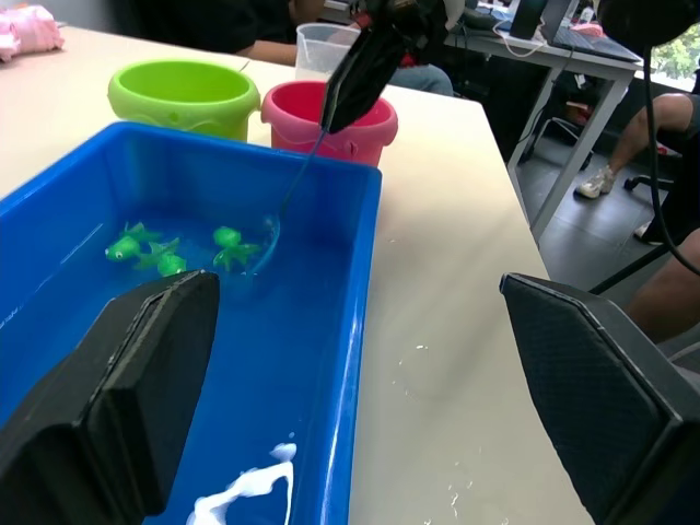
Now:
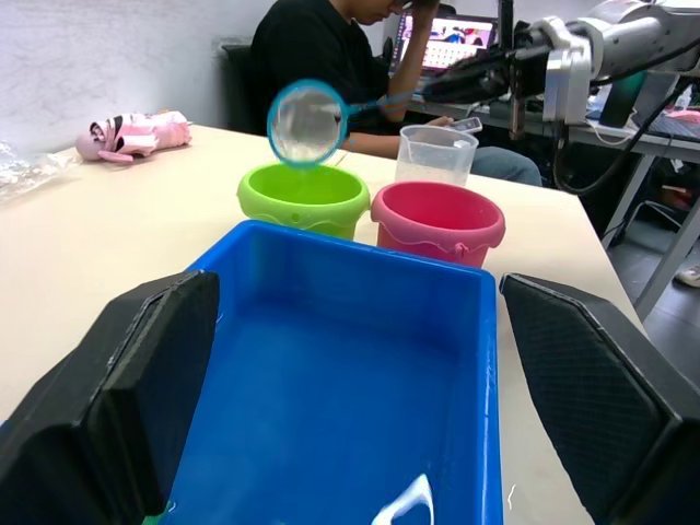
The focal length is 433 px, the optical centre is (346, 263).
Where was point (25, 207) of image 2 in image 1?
out of view
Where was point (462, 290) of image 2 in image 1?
[351, 186]
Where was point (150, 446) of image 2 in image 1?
on the gripper
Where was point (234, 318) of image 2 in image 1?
[114, 228]
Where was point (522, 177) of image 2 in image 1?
[434, 89]
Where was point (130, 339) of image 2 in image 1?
on the gripper
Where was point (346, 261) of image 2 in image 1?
[232, 163]
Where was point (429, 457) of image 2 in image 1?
[317, 344]
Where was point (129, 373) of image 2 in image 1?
on the gripper
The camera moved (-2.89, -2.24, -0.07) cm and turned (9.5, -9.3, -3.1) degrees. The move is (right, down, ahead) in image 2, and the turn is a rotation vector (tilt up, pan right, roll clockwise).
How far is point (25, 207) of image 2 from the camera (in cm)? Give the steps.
Same point in image 1: out of view, so can't triangulate
Estimated depth ≈ 53.8 cm
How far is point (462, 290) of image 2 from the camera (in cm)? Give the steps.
Same point in image 1: (351, 186)
Lens distortion: small
Without the rotation = (351, 186) rotated by (-9.5, 9.3, 3.1) degrees = (424, 260)
Shift in x = 424 - 462 = -38 px
Pixels from centre = 424 - 346 = 78 px
Depth = (focal length · move right - pixels from centre · move ahead) / shift = (433 · (-2.89) - 78 · (-0.07)) / (-38) = (-1251.37 - (-5.46)) / (-38) = -1245.91 / (-38) = 32.8 cm
